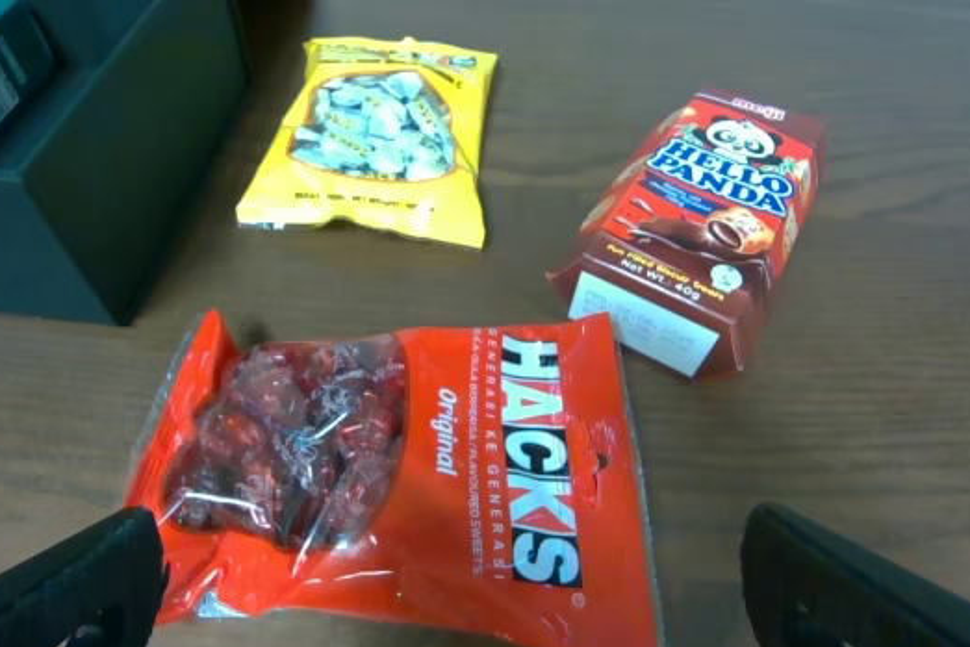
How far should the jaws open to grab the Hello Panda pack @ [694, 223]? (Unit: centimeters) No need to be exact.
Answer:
8cm
